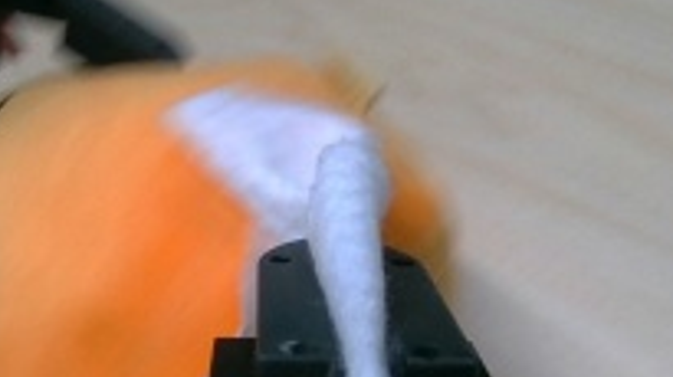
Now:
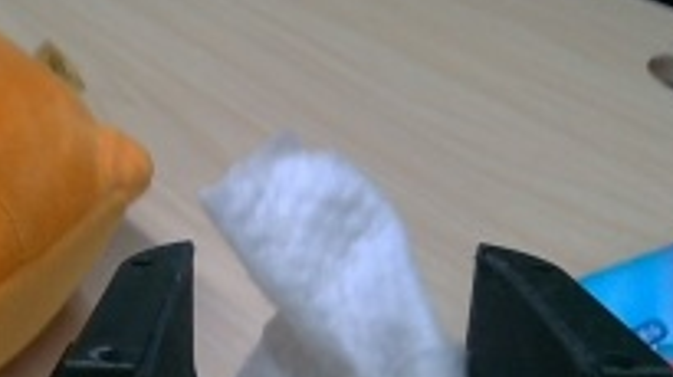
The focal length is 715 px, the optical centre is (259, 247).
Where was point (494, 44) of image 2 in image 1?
out of view
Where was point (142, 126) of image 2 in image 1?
[547, 120]
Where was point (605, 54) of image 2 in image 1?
out of view
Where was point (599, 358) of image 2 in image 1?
on the gripper
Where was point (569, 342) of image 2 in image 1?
on the gripper
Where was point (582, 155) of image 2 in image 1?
out of view
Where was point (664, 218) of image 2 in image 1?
out of view
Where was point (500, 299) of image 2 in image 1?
on the gripper
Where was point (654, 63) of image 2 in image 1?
out of view
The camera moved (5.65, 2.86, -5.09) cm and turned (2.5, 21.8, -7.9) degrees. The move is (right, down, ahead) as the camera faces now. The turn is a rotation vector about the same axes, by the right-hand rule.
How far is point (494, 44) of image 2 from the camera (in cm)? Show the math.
In image 1: out of view, so can't triangulate
Depth ≈ 40.0 cm
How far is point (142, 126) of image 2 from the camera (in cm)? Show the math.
In image 1: (547, 120)
Lens distortion: small
Corrected for the turn = (547, 120) rotated by (-2.5, -21.8, 7.9) degrees = (272, 180)
Shift in x = 272 - 142 = 130 px
Pixels from centre = 272 - 259 = 13 px
Depth = (focal length · move right - pixels from centre · move ahead) / shift = (715 · 5.65 - 13 · (-5.09)) / 130 = (4039.75 - (-66.17)) / 130 = 4105.92 / 130 = 31.6 cm
